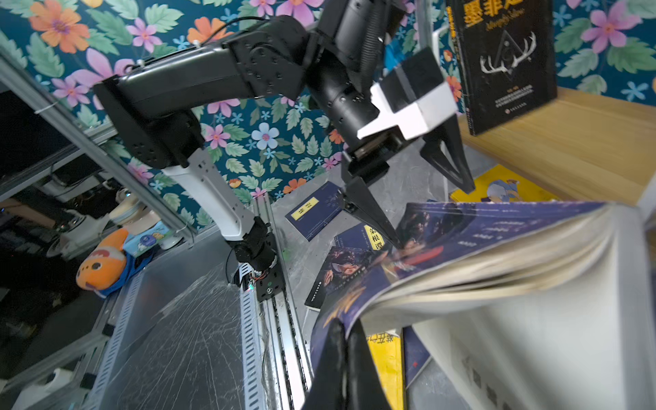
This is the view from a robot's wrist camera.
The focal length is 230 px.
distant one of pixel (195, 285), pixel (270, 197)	pixel (270, 197)
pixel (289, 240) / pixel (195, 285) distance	11.9 inches
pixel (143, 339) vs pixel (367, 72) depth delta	14.8 inches
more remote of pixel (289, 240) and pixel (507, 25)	pixel (289, 240)
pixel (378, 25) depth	8.1 inches
